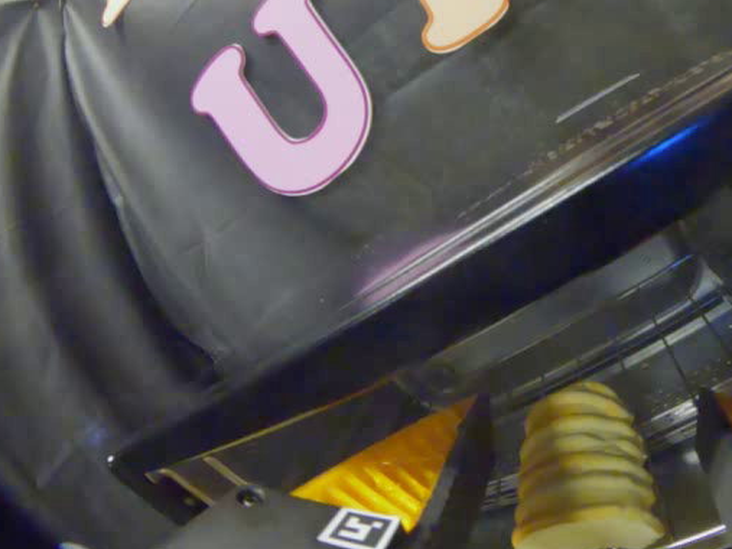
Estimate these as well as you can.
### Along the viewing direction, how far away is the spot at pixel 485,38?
That's 479mm.

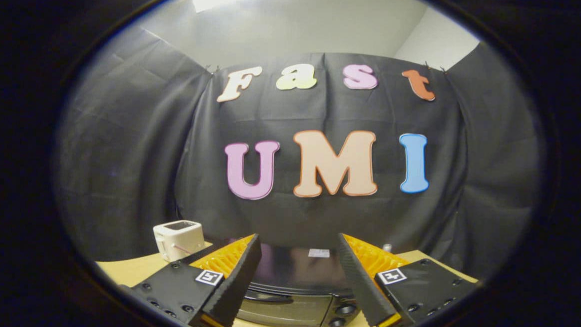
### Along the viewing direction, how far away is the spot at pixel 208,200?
That's 756mm.

